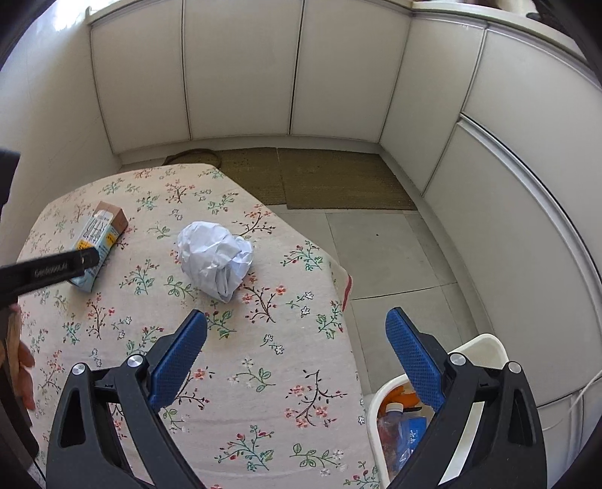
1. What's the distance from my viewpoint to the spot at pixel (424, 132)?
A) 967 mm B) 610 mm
B) 610 mm
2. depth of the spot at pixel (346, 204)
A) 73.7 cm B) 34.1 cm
A) 73.7 cm
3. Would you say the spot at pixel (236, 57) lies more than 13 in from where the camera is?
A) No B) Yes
B) Yes
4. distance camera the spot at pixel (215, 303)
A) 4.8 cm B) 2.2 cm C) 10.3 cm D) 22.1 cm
D) 22.1 cm
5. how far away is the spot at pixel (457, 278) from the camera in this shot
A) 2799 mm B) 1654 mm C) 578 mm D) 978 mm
C) 578 mm
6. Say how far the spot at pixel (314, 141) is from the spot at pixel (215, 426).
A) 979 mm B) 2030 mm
A) 979 mm
